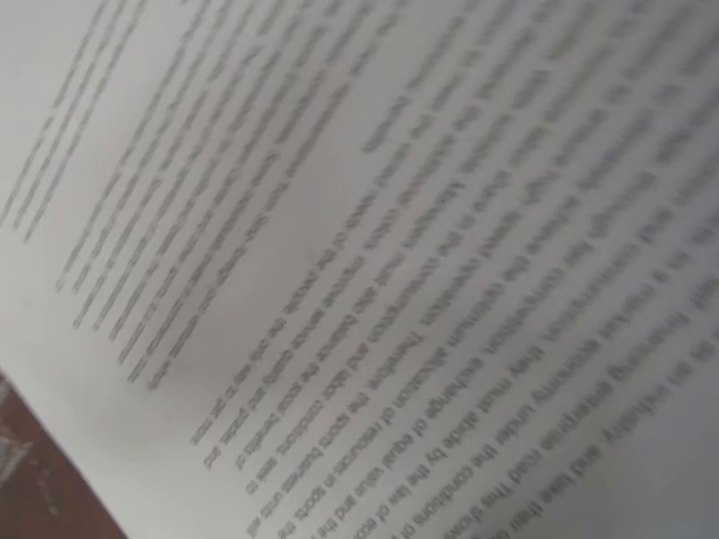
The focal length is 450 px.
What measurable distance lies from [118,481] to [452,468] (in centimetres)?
9.4

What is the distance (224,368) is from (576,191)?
8.6cm

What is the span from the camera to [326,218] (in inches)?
4.36

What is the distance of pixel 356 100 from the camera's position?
110mm

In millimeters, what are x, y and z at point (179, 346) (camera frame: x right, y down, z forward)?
(-50, 20, 116)

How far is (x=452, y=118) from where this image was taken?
0.107m

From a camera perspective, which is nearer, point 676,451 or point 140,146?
point 676,451

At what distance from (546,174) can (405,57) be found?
38 millimetres

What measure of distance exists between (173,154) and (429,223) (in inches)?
2.73

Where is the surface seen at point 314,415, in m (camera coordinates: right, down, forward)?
(-0.012, 0.034, 0.110)

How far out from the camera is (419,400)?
10.6cm

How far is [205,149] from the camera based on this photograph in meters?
0.116

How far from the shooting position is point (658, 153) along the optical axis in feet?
0.333

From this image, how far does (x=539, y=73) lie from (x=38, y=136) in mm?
137

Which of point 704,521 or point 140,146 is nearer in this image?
point 704,521

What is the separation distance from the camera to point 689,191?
101 mm

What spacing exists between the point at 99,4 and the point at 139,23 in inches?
0.65

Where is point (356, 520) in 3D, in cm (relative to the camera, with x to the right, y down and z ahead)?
(-0.1, 5.7, 10.8)

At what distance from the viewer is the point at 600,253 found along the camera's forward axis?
10.2cm

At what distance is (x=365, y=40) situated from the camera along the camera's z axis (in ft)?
0.362

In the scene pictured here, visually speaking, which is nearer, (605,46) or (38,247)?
(605,46)
